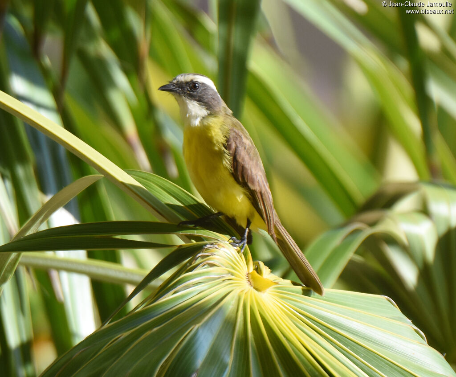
Can you see whether the spot at [262, 310] or the spot at [231, 12] is farther from the camera?

The spot at [231, 12].

Next: depth of the spot at [114, 113] minus depth of the bird seen at [231, 168].

0.076 m.

Would you say the spot at [244, 22] sits under 1 m away from the camera? Answer yes or no.

Yes.

Could you work out the distance between the spot at [262, 310] and the spot at [231, 12]?

0.202 m.

Checking: how far is the bird seen at [231, 168] from the spot at [244, 22]?

0.091 m.

